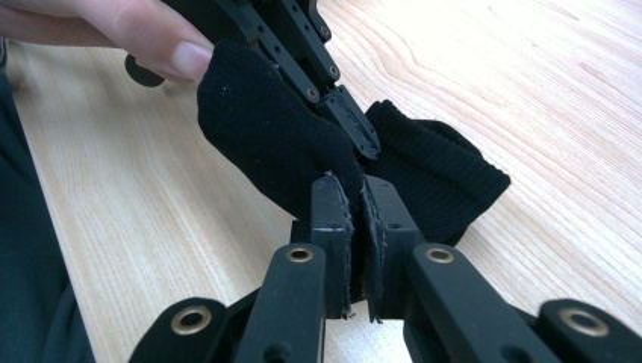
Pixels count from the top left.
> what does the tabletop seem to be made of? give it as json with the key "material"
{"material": "wood"}
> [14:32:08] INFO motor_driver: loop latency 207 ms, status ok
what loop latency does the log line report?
the log line reports a loop latency of 207 ms.
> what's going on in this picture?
black gripper jaws are pinching a dark, sock-like piece of fabric above a light-coloured table.
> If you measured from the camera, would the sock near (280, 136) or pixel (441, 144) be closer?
The sock near (280, 136), I think.
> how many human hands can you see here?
there's one hand in view.
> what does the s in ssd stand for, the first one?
solid
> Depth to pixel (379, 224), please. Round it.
Roughly 8 centimeters.
